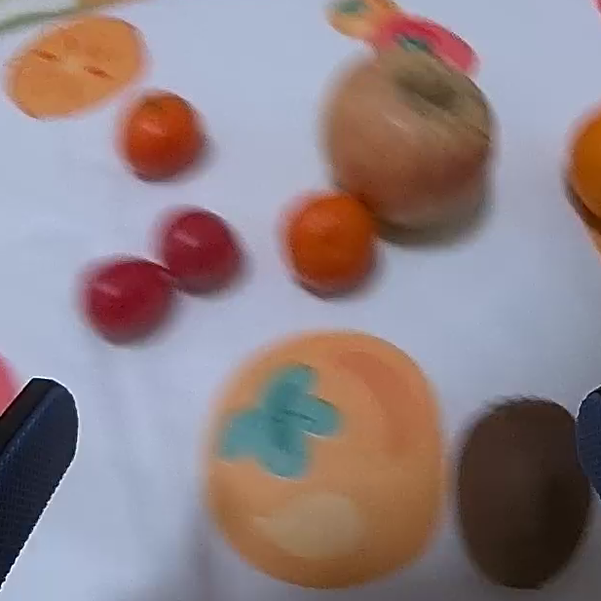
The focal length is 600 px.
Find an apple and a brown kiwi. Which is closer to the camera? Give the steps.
Apple: at (409, 151), depth: about 21.0 cm
Brown kiwi: at (521, 492), depth: about 16.2 cm
Compare the depths: 16.2 < 21.0
Closer to the camera: brown kiwi
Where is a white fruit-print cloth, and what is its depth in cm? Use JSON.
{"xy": [178, 594], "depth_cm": 16.7}
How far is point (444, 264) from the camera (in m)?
0.248
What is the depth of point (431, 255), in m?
0.251
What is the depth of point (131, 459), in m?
0.194
